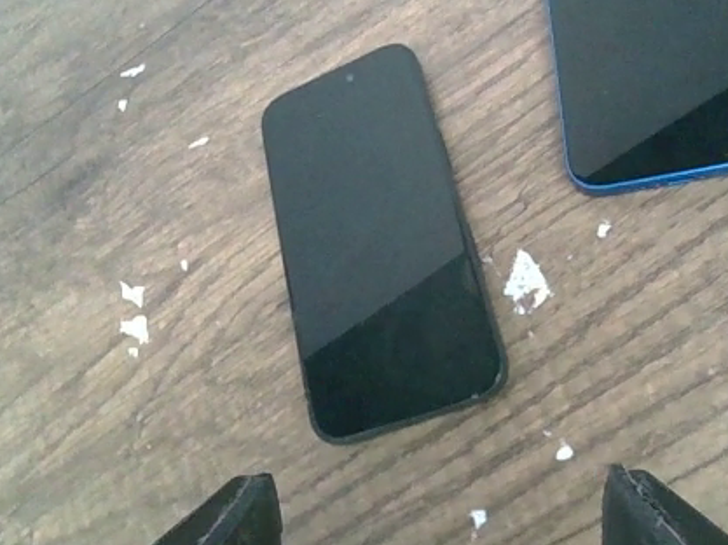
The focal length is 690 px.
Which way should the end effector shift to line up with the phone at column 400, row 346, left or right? left
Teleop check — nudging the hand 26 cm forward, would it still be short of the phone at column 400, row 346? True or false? False
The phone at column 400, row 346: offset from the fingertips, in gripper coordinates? 1.3 cm left / 5.1 cm down / 12.7 cm forward
